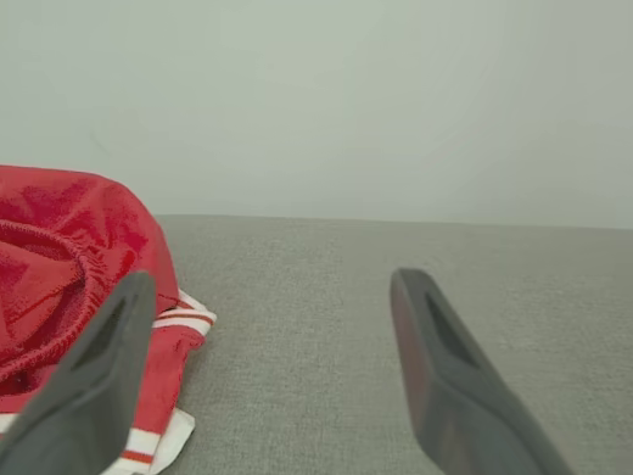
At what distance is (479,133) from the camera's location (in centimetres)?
63.5

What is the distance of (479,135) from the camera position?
0.636 metres

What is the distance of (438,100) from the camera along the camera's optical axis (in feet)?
2.051

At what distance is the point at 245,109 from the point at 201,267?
27.2cm

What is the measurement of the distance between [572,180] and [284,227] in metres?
0.341

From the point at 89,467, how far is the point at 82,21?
637 millimetres

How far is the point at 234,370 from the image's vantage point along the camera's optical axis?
1.012ft

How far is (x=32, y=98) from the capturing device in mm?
647

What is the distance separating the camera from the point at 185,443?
0.866 ft

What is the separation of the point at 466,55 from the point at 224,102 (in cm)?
25.3

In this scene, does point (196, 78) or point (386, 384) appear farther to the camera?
point (196, 78)

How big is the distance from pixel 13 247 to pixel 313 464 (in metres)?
0.175

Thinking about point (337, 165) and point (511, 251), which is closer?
point (511, 251)

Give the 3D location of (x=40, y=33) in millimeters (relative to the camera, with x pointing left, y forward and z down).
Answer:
(296, 620, -221)

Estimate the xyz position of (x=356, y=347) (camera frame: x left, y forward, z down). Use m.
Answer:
(-0.022, 0.324, 0.062)

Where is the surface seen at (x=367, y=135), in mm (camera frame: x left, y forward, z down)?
(-55, 643, -108)

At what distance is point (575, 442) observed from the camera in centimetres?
26.4

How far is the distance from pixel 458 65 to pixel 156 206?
36.5 centimetres

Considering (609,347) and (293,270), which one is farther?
(293,270)

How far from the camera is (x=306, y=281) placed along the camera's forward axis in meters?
0.394

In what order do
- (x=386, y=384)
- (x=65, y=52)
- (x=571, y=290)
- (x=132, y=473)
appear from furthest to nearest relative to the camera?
(x=65, y=52), (x=571, y=290), (x=386, y=384), (x=132, y=473)

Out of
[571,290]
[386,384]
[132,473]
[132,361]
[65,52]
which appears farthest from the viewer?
[65,52]

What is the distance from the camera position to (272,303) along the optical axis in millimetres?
368
